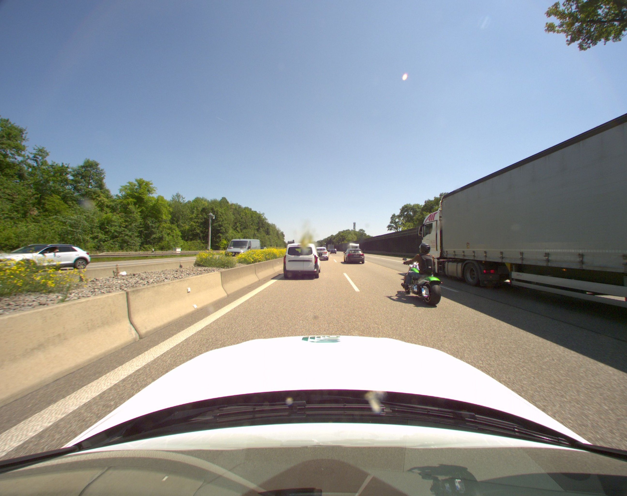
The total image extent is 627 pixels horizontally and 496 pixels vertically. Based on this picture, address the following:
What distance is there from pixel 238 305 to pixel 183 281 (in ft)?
5.06

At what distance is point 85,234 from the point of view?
28905 millimetres

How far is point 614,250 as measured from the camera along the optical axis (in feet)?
15.1

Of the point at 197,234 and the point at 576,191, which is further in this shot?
the point at 197,234

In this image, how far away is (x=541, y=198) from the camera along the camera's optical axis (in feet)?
20.4

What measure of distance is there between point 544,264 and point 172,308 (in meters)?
9.08

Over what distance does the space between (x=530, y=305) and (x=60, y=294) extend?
1042 centimetres

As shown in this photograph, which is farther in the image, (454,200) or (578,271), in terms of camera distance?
(454,200)

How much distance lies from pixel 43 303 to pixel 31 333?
1.32 m

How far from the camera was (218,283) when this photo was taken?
722cm

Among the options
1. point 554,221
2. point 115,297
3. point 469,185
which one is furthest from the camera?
point 469,185

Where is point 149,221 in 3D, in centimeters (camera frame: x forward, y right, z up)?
(4192, -3009, 440)

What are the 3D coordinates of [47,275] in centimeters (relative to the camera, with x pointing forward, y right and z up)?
(441, -508, -53)

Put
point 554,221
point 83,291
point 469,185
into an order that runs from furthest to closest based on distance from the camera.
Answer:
1. point 469,185
2. point 554,221
3. point 83,291

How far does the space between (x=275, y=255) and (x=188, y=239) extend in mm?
52142

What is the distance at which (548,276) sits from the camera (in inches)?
260

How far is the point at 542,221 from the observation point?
6.18 m

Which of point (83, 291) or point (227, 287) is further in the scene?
point (227, 287)

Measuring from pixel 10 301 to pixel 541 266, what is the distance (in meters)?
11.5

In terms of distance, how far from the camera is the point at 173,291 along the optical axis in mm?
5133

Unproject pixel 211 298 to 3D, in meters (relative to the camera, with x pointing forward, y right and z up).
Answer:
(6.53, -2.97, -1.43)

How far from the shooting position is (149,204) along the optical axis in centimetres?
4294

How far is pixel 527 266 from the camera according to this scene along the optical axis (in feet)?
23.7
